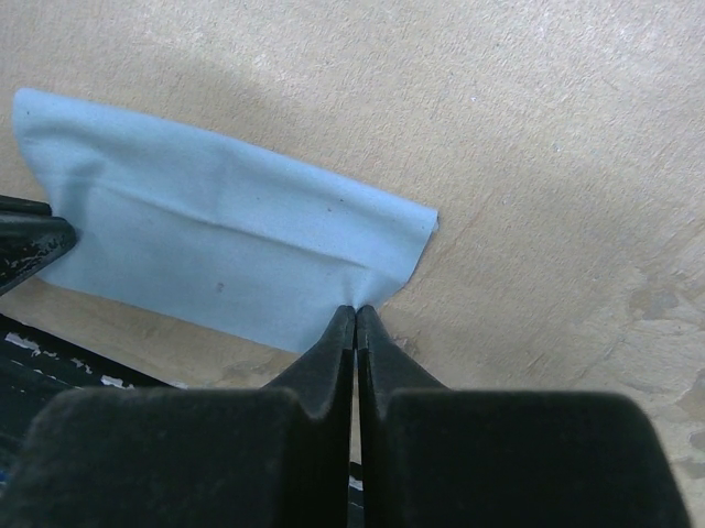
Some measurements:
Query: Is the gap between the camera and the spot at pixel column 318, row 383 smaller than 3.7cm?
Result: No.
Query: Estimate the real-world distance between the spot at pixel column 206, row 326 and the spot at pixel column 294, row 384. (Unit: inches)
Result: Approx. 3.5in.
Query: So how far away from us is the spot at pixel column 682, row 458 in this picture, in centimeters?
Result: Approx. 16.0cm.
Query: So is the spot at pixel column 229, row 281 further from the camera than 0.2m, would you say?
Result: No.
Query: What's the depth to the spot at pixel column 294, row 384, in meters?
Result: Approx. 0.082m.
